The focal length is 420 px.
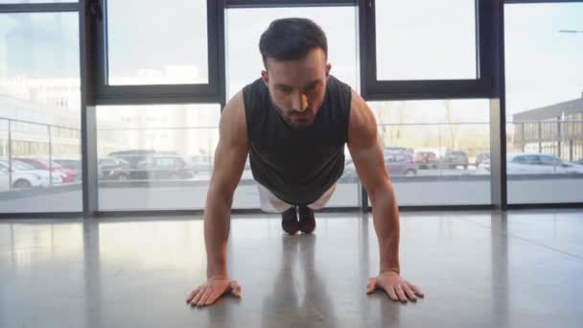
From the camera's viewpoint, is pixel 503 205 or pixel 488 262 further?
pixel 503 205

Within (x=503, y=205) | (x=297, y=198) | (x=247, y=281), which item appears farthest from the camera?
(x=503, y=205)

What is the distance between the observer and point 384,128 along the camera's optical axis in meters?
3.67

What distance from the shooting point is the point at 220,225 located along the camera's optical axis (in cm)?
138

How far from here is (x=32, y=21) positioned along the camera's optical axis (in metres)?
3.49

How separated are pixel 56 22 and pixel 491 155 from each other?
3.77 metres

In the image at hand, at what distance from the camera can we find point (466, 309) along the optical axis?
1163mm

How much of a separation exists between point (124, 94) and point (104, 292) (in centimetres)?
242

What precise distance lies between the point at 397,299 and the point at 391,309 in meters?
0.08

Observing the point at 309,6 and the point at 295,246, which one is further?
the point at 309,6

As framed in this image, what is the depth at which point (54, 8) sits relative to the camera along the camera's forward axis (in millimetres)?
3414

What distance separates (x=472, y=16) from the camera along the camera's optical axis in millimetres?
3535

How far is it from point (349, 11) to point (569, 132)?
216cm

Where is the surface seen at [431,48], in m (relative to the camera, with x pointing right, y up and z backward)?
(1.17, 0.96, -3.54)

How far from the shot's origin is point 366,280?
1.49m

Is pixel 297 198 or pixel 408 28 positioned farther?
pixel 408 28

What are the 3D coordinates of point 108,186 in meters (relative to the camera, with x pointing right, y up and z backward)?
(-1.55, -0.19, -3.61)

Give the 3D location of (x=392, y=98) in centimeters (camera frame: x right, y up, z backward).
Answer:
(84, 54, -351)

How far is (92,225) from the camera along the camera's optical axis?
300cm

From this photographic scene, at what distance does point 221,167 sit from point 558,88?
3.35 m

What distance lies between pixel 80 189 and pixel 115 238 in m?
1.25

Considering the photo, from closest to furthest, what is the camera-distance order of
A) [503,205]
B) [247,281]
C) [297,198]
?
1. [247,281]
2. [297,198]
3. [503,205]

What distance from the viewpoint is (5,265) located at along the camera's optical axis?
182cm
